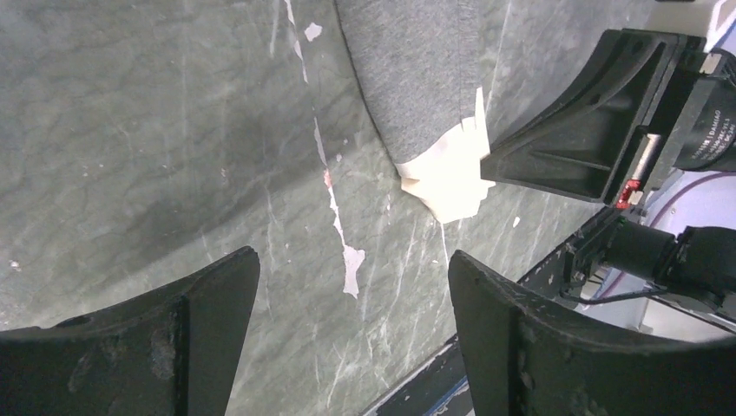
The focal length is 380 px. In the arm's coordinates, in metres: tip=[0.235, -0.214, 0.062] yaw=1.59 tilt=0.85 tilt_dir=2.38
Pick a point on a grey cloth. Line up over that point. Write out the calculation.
Grey cloth: at (412, 38)
Going straight down, the gripper lands at: (289, 218)
Gap right in the picture: about 0.062 m
Gap up in the picture: about 0.086 m
Picture right, in the arm's axes = (cos(yaw), sin(yaw)) = (cos(1.59), sin(1.59)) = (-0.019, 1.000)
Picture up, in the arm's axes = (-sin(yaw), cos(yaw)) = (-1.000, -0.019)
Move = gap right * picture right + gap up * picture up = 0.062 * (-0.019, 1.000) + 0.086 * (-1.000, -0.019) = (-0.087, 0.060) m
New position = tip + move = (0.235, -0.214) + (-0.087, 0.060) = (0.148, -0.154) m
Length of the move = sqrt((-0.087)^2 + 0.060^2) = 0.106 m
Lined up already (within 0.02 m)? 0.106 >= 0.02, so no
